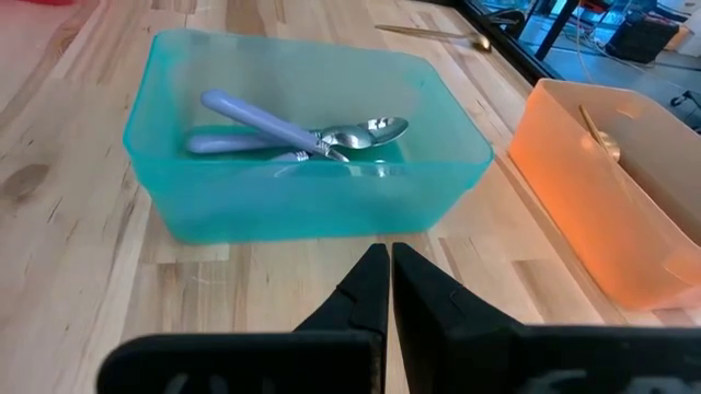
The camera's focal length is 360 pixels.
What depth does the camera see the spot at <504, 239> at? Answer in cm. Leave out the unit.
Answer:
25.3
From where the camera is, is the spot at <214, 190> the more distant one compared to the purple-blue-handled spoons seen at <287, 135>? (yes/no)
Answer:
no
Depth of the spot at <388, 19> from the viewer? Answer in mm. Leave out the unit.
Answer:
511
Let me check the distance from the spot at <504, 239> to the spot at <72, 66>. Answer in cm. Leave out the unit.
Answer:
35.6
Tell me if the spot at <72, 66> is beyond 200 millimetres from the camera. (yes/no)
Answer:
yes
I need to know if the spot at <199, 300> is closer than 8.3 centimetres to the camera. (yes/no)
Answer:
no
